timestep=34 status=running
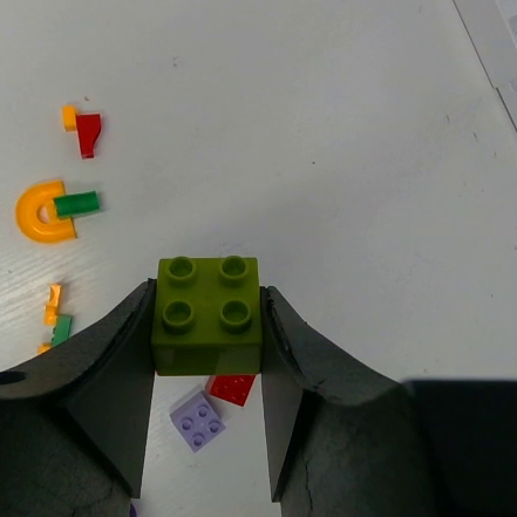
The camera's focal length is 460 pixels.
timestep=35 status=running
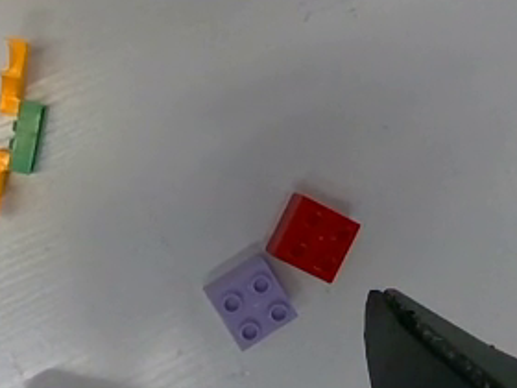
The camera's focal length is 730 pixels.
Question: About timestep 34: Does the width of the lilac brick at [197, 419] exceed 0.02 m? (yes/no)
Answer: Yes.

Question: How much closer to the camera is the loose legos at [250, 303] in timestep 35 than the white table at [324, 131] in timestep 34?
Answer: 0.09 m.

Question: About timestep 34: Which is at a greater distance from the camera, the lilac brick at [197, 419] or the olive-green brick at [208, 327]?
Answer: The lilac brick.

